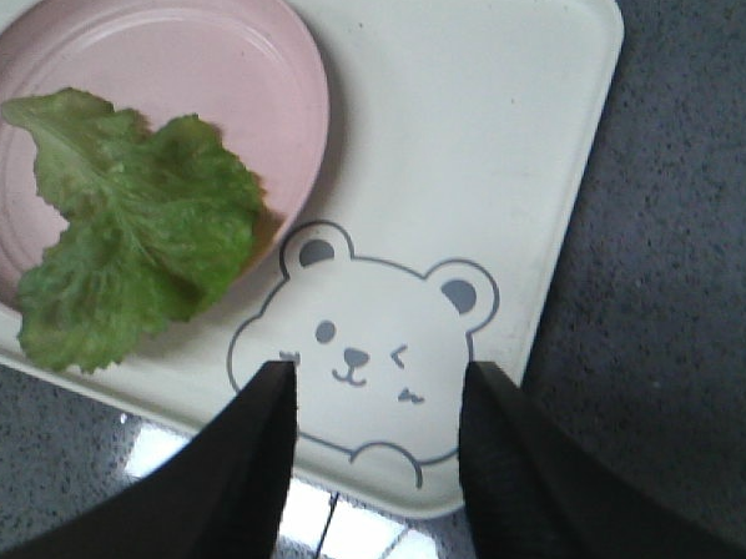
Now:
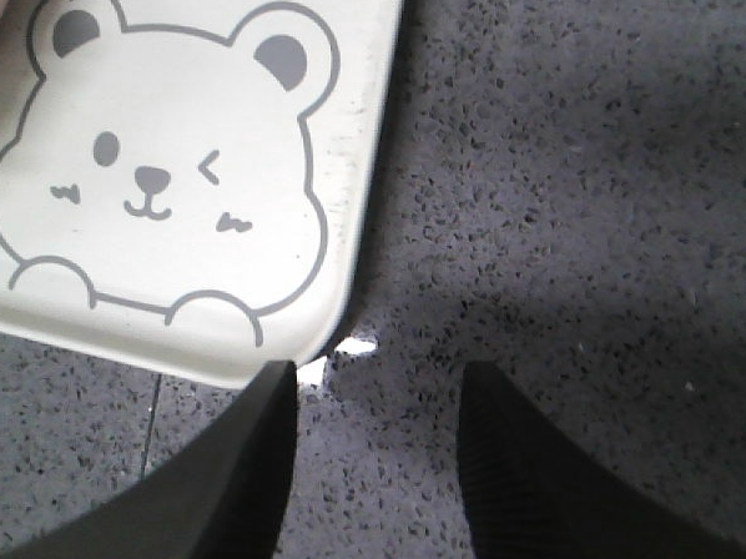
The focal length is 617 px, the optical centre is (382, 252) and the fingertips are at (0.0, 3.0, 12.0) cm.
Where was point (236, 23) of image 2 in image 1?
[430, 266]
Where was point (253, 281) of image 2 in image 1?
[420, 440]
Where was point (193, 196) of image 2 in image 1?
[384, 373]
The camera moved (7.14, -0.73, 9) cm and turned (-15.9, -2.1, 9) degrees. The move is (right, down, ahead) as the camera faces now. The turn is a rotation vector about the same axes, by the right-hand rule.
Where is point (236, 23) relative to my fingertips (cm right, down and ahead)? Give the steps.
In image 1: (430, 266)
Lens distortion: small
Corrected for the turn = (430, 266) rotated by (15.9, 2.1, -9) degrees = (443, 82)
Shift in x = 443 - 236 = 207 px
Pixels from centre = 443 - 382 = 61 px
Depth = (focal length · move right - pixels from centre · move ahead) / shift = (617 · 7.14 - 61 · 9) / 207 = (4405.38 - 549) / 207 = 3856.38 / 207 = 18.6 cm
Right of the camera = (x - centre x) · depth / focal length = (236 - 382) · 18.6 / 617 = -4.4 cm
Down from the camera = (y - centre y) · depth / focal length = (23 - 252) · 18.6 / 617 = -6.9 cm
Offset = (right, down, depth) - fingertips = (-4.4, -6.9, 18.6) - (0.0, 3.0, 12.0) = (-4.4, -9.9, 6.6) cm
Is that point where the fingertips would close? no
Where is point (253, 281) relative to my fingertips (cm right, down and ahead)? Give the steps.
In image 1: (420, 440)
Lens distortion: small
Corrected for the turn = (420, 440) rotated by (15.9, 2.1, -9) degrees = (455, 255)
Shift in x = 455 - 253 = 202 px
Pixels from centre = 455 - 382 = 73 px
Depth = (focal length · move right - pixels from centre · move ahead) / shift = (617 · 7.14 - 73 · 9) / 202 = (4405.38 - 657) / 202 = 3748.38 / 202 = 18.6 cm
Right of the camera = (x - centre x) · depth / focal length = (253 - 382) · 18.6 / 617 = -3.9 cm
Down from the camera = (y - centre y) · depth / focal length = (281 - 252) · 18.6 / 617 = 0.9 cm
Offset = (right, down, depth) - fingertips = (-3.9, 0.9, 18.6) - (0.0, 3.0, 12.0) = (-3.9, -2.1, 6.6) cm
Is that point where the fingertips would close? no
